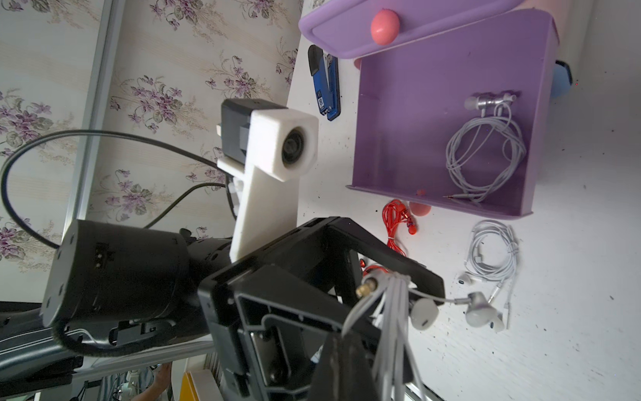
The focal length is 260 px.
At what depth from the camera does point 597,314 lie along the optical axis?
21.8cm

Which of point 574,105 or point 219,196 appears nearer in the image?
point 574,105

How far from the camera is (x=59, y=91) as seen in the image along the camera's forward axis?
528 millimetres

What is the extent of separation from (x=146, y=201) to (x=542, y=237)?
0.758m

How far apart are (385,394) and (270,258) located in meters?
0.086

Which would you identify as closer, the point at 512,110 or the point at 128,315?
the point at 128,315

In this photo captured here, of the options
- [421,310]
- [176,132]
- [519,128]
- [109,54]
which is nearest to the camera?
[421,310]

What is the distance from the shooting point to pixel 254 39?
0.718m

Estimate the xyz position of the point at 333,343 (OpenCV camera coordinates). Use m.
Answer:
(0.005, 0.044, 0.085)

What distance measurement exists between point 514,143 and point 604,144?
0.096 metres

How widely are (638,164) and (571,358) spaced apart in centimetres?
17.5

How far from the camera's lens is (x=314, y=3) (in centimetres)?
23.5

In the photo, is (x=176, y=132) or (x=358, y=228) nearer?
(x=358, y=228)

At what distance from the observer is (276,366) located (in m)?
0.132

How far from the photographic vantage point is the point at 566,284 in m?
0.237

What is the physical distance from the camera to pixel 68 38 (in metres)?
0.523

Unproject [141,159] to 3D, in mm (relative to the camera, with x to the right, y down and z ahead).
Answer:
(-413, -88, 628)

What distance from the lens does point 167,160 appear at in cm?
65.7

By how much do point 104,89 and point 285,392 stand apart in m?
0.658

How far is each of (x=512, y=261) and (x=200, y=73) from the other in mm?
735

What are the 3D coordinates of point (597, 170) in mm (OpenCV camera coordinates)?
(265, -26, 230)

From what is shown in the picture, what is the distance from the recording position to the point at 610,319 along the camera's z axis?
21.1 centimetres

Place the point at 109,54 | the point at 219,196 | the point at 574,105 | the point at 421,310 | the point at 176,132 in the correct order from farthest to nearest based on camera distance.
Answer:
1. the point at 219,196
2. the point at 176,132
3. the point at 109,54
4. the point at 574,105
5. the point at 421,310
